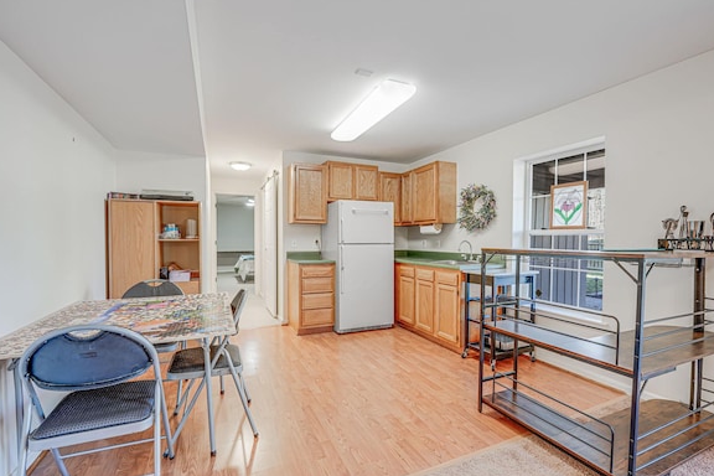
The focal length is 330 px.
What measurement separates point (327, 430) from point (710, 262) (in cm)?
272

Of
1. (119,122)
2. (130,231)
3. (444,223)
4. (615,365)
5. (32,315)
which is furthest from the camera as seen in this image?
(444,223)

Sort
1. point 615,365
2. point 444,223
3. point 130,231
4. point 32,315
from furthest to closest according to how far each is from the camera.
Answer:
point 444,223, point 130,231, point 32,315, point 615,365

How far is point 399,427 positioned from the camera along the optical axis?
6.96 feet

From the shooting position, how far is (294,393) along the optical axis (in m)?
2.61

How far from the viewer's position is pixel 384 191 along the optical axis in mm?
4967

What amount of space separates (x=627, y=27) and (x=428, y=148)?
8.54 ft

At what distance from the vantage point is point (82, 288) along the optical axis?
2715mm

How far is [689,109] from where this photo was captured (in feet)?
7.38

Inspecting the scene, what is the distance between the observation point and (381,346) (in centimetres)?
373

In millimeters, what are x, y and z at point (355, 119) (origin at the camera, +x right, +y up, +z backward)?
(-15, 1112, -3144)

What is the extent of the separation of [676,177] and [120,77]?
376 centimetres

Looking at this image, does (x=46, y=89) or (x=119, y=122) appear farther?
(x=119, y=122)

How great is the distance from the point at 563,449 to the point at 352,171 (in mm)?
3681

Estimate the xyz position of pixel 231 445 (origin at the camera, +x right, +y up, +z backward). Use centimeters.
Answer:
(-75, -124, -194)

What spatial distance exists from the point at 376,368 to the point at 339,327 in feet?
3.86

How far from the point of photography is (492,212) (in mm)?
3742

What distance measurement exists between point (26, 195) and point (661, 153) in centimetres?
413

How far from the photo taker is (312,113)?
3.24 meters

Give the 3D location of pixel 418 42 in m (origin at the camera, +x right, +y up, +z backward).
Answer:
(0.38, 1.22, -2.09)

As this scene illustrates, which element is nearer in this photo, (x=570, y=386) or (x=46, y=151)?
(x=46, y=151)

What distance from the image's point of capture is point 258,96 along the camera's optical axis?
287cm

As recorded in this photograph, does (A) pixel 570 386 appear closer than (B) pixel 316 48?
No
